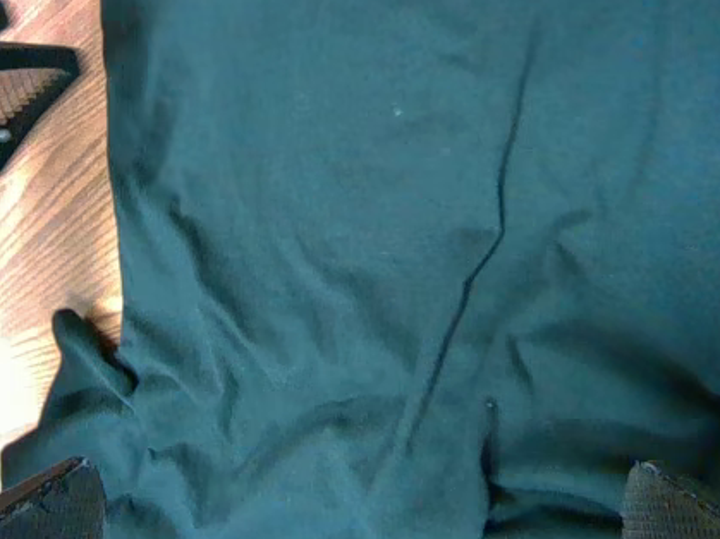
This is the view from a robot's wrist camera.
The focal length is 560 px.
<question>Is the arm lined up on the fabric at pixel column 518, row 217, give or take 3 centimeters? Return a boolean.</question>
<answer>false</answer>
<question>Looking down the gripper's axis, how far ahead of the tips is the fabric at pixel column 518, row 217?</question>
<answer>19.1 centimeters</answer>
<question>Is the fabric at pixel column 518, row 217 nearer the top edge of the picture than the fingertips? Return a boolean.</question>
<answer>true</answer>
